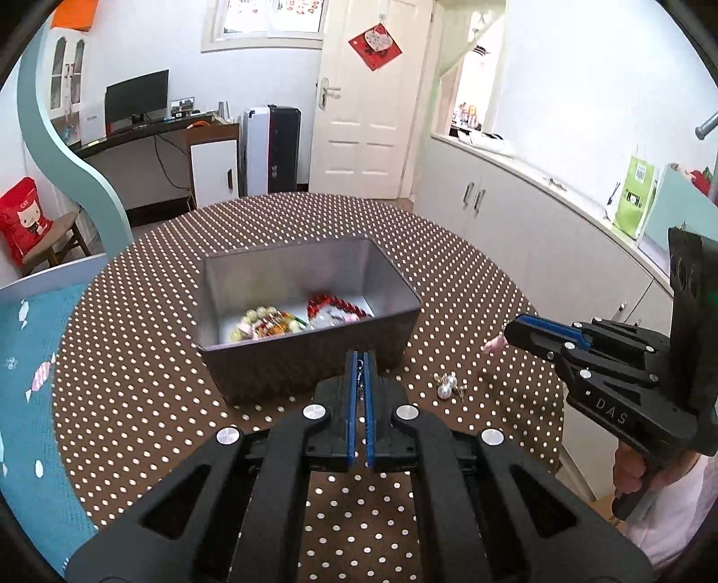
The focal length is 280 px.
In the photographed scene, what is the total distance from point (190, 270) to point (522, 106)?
166.1 centimetres

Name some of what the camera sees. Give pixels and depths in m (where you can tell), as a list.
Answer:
- round counter (135, 314): 0.213 m
- stool (58, 238)
- red hanging ornament (375, 45)
- desk (157, 130): 1.056 m
- grey box (314, 354): 0.165 m
- dotted table (135, 358): 0.177 m

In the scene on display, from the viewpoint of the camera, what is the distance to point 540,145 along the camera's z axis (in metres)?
1.062

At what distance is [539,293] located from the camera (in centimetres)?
82.5

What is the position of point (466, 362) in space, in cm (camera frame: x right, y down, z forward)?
(9.7, 6.6, 23.1)

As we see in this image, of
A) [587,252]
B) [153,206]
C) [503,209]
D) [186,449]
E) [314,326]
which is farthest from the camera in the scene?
[153,206]

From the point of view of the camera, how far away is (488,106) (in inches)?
50.07

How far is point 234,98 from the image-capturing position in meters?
1.471

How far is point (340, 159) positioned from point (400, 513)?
7.399 feet

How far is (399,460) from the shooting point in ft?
0.209

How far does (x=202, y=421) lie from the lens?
0.510 ft

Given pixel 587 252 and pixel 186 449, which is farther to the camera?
pixel 587 252

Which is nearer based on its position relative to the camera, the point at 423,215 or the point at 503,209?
the point at 503,209

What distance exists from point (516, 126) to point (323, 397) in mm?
1676

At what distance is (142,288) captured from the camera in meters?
0.243

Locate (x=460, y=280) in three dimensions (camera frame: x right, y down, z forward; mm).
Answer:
(127, -11, 329)

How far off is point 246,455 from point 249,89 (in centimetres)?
218.0

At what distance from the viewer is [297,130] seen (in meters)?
1.456
